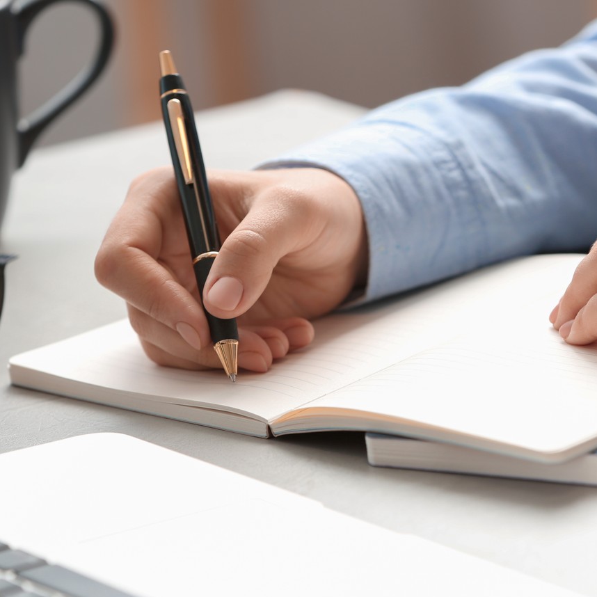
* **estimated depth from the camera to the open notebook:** 66.0 centimeters
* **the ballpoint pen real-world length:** 14.0 centimeters
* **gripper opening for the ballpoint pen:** 1.2 centimeters
